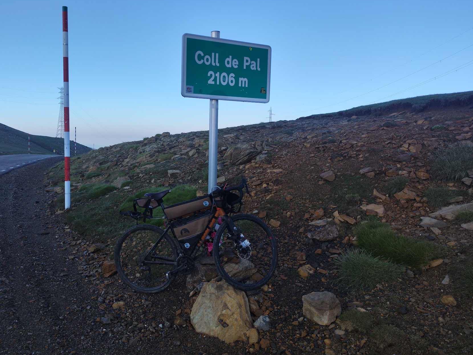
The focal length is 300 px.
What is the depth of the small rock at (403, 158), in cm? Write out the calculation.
Edges: (394, 159), (410, 160)
Actual size ≈ 35.7 cm
Size in the image = √((410 - 394)² + (160 - 159)²) = 16 px
Depth = focal length · actual size / size in the image = 300 · 35.7 / 16 = 669.4 cm
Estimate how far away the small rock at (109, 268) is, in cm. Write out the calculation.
Edges: (107, 260), (107, 277)
Actual size ≈ 25.0 cm
Size in the image = 277 - 260 = 17 px
Depth = focal length · actual size / size in the image = 300 · 25.0 / 17 = 441.2 cm
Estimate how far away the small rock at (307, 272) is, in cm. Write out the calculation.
Edges: (300, 275), (311, 266)
Actual size ≈ 19.3 cm
Size in the image = √((311 - 300)² + (275 - 266)²) = 14 px
Depth = focal length · actual size / size in the image = 300 · 19.3 / 14 = 413.6 cm
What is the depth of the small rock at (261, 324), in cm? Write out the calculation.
Edges: (253, 323), (270, 323)
Actual size ≈ 18.3 cm
Size in the image = 270 - 253 = 17 px
Depth = focal length · actual size / size in the image = 300 · 18.3 / 17 = 322.9 cm
